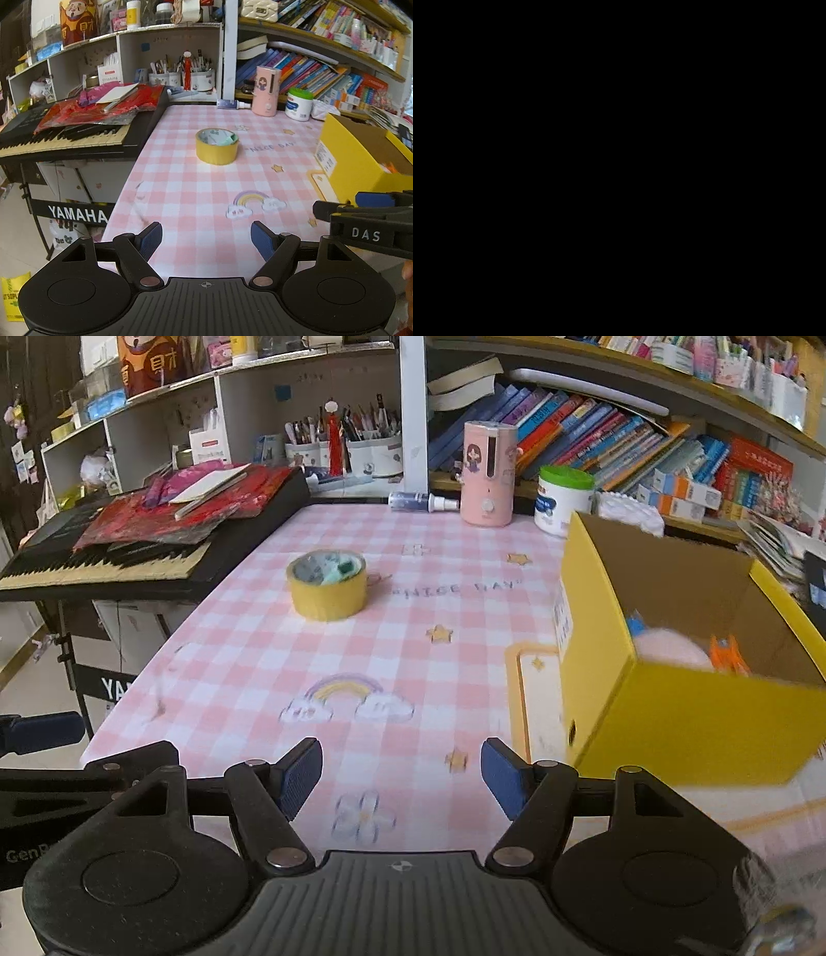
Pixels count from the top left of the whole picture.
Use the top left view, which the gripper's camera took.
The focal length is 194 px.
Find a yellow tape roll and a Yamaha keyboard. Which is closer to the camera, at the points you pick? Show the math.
Yellow tape roll: pixel (216, 145), depth ≈ 36.0 cm
Yamaha keyboard: pixel (64, 139), depth ≈ 45.5 cm
Depths: 36.0 < 45.5
Closer to the camera: yellow tape roll
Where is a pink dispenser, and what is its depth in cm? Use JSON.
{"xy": [265, 90], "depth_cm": 54.2}
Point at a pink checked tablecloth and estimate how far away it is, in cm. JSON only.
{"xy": [196, 196], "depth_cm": 31.9}
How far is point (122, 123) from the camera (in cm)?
42.2
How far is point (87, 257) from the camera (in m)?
0.067
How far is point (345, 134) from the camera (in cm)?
29.1
